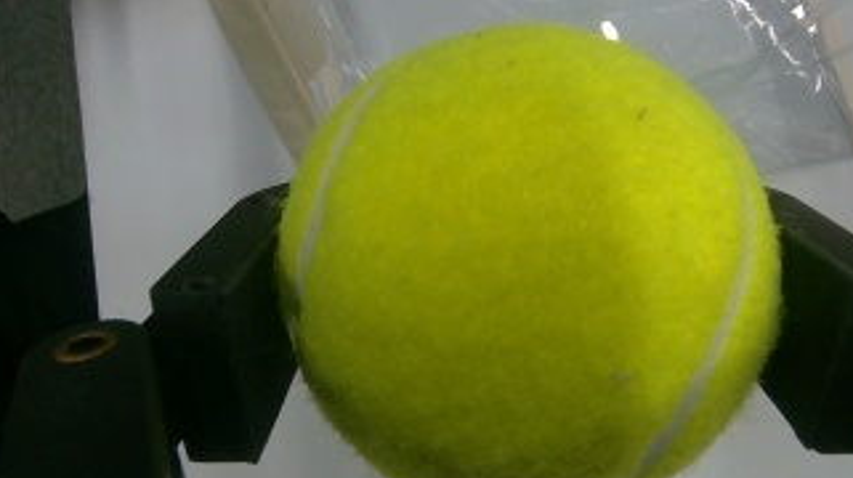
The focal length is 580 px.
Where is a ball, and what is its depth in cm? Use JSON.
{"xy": [527, 272], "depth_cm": 6.8}
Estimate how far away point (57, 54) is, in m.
1.11
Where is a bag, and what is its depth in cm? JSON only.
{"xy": [649, 19], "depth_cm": 29.9}
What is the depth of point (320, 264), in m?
0.07
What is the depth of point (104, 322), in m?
0.07
